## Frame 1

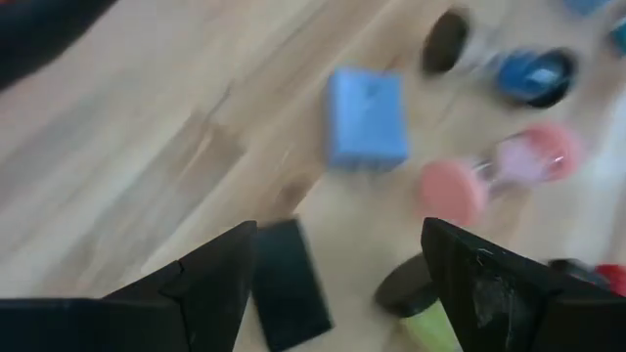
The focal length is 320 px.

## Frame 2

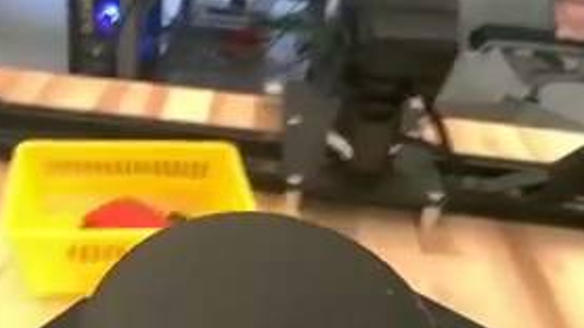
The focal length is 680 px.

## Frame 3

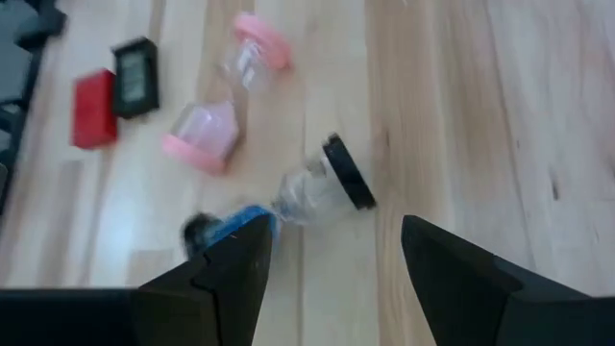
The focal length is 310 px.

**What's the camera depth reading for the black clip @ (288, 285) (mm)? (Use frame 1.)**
161 mm.

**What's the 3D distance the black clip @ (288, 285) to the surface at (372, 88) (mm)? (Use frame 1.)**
124 mm.

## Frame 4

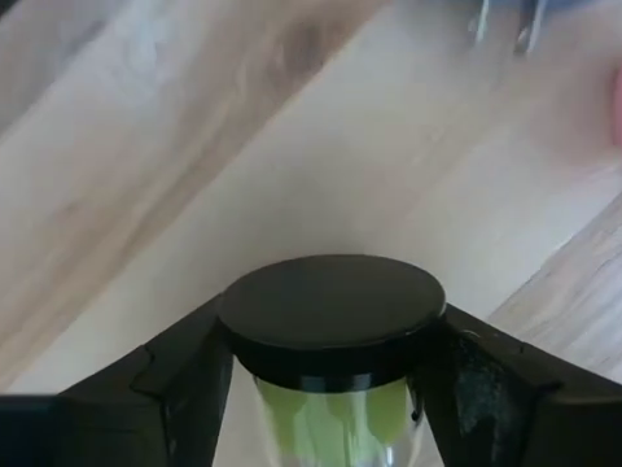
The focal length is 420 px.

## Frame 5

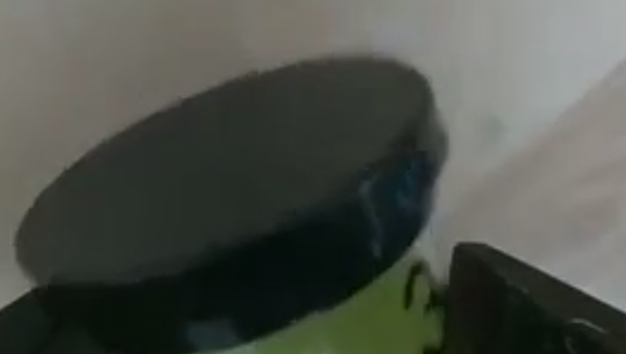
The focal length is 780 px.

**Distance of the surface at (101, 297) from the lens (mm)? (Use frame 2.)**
82 mm.

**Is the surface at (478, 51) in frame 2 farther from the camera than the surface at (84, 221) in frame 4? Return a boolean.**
True

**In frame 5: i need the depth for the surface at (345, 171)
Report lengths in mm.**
75 mm.

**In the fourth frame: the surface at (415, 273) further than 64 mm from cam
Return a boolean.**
True

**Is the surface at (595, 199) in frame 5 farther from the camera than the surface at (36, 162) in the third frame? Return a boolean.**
False

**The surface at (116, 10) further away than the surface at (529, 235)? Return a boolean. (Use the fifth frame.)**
False

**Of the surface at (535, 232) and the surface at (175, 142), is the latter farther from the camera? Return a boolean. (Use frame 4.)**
False

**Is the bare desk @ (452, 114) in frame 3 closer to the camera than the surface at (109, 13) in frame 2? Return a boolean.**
True

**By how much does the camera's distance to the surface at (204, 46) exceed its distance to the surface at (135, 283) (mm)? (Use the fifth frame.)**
31 mm.

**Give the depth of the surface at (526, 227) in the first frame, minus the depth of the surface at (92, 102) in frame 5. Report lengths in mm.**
130 mm.

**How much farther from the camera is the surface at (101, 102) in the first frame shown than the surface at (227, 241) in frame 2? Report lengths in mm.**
86 mm.

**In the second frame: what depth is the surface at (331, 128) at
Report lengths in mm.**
590 mm.

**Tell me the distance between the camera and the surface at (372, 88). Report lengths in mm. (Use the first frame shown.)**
194 mm.

